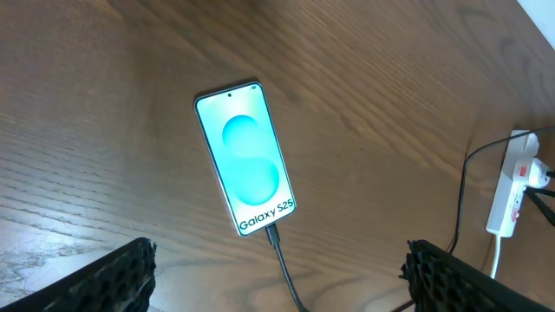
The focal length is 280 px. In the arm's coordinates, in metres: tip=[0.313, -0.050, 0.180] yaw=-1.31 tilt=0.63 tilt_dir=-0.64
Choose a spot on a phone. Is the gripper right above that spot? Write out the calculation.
Phone: pixel (231, 108)
Where the gripper would land: (178, 177)
Gap right in the image ~ 0.048 m
Gap up in the image ~ 0.065 m
Image right, in the arm's axes = (cos(yaw), sin(yaw)) = (cos(-1.31), sin(-1.31)) = (0.258, -0.966)
Image up, in the arm's axes = (-sin(yaw), cos(yaw)) = (0.966, 0.258)
Move = gap right * image right + gap up * image up = 0.048 * (0.258, -0.966) + 0.065 * (0.966, 0.258) = (0.075, -0.030) m
New position = tip + move = (0.313, -0.050) + (0.075, -0.030) = (0.388, -0.080) m
Distance to move = sqrt(0.075**2 + (-0.030)**2) = 0.081 m
Lined up (within 0.02 m)? 0.081 >= 0.02, so no
